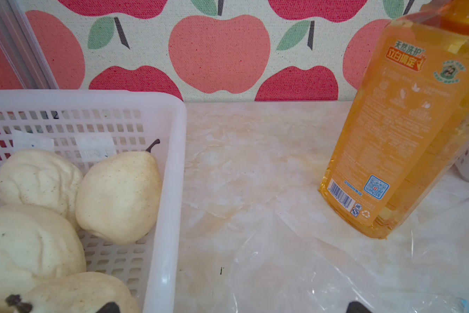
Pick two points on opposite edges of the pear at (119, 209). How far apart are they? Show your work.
Physical span: about 7.3 cm
Endpoints: (116, 155), (121, 244)
Span in the image = sqrt((121 - 116)^2 + (244 - 155)^2) = 89 px
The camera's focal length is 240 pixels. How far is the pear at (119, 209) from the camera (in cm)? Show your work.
Distance = focal length * physical span / span in the image = 240 * 7.3 / 89 = 19.7 cm
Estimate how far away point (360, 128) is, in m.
0.221
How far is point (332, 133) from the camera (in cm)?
39.9
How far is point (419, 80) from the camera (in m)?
0.168
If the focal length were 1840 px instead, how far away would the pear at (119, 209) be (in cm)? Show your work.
Distance = focal length * physical span / span in the image = 1840 * 7.3 / 89 = 150.9 cm
